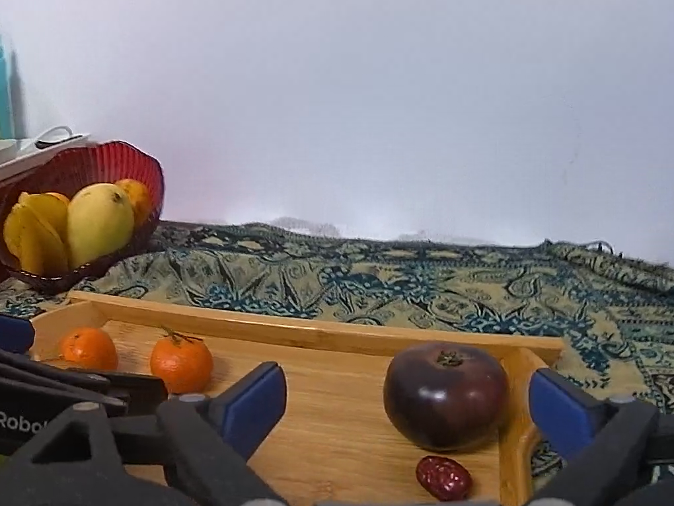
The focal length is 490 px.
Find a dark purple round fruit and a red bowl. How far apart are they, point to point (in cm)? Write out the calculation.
Dark purple round fruit: at (446, 393), depth: about 23.1 cm
Red bowl: at (71, 169), depth: about 52.8 cm
Gap in the image plane: about 49.3 cm
Depth gap = 52.8 - 23.1 = 29.7 cm
Straight-line distance = sqrt(gap in the image plane^2 + depth gap^2) = sqrt(49.3^2 + 29.7^2) = 57.6 cm
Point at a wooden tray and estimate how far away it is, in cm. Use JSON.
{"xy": [336, 447], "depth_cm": 24.7}
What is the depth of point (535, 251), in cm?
56.6
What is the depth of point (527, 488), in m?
0.21
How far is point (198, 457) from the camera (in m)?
0.07
